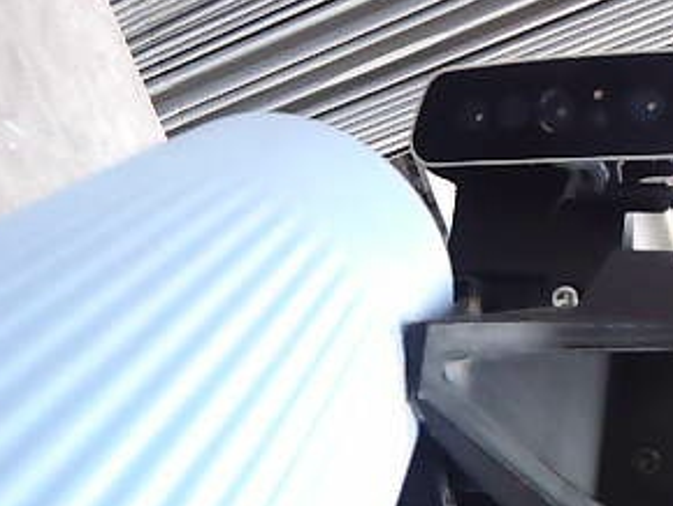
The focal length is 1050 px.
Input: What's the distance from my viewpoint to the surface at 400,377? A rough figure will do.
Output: Around 0.15 metres
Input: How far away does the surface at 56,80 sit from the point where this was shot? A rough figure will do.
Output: Around 0.63 metres
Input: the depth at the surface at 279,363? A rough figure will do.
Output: Around 0.12 metres
